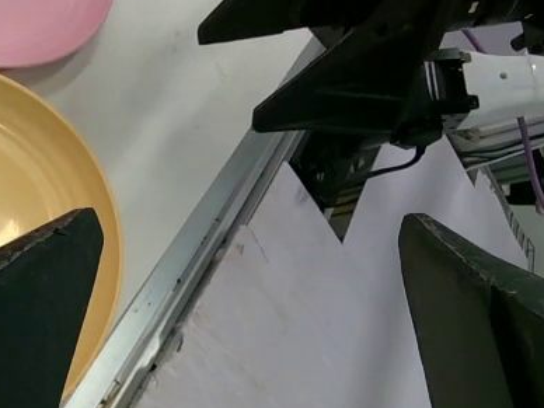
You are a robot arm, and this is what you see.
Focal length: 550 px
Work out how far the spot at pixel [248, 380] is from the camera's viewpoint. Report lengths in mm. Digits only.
442
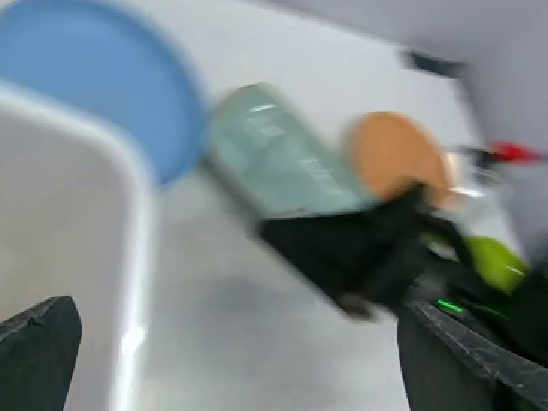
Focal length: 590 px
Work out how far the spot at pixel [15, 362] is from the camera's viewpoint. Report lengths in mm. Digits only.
111
